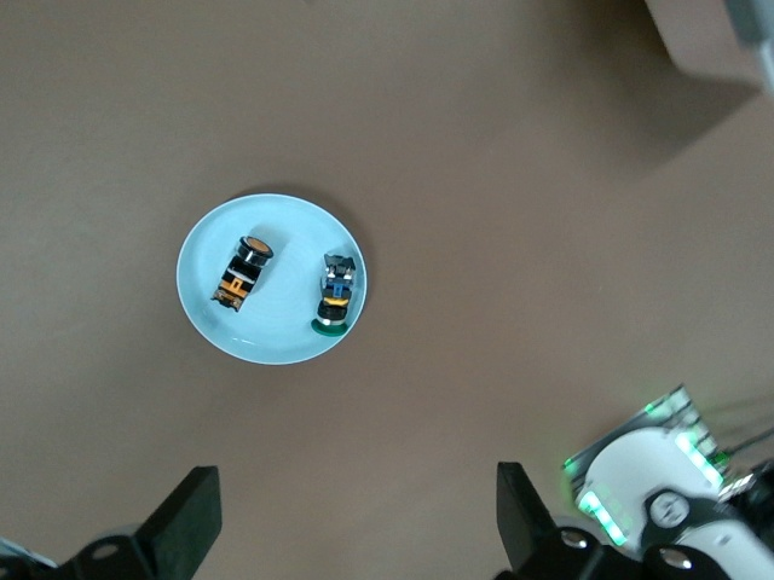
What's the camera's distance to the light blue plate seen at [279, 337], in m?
Measured from the camera, the light blue plate seen at [279, 337] is 0.510 m away.
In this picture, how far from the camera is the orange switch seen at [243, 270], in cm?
From where the picture was taken, the orange switch seen at [243, 270] is about 44.0 cm away.
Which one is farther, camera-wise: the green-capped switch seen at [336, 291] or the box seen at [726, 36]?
Of the green-capped switch seen at [336, 291] and the box seen at [726, 36], the one farther from the camera is the green-capped switch.
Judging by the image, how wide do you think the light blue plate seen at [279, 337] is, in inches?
The real width of the light blue plate seen at [279, 337] is roughly 7.2 in.
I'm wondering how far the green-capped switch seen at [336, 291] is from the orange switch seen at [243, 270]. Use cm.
The real-world distance between the orange switch seen at [243, 270] and the green-capped switch seen at [336, 291] is approximately 9.0 cm.
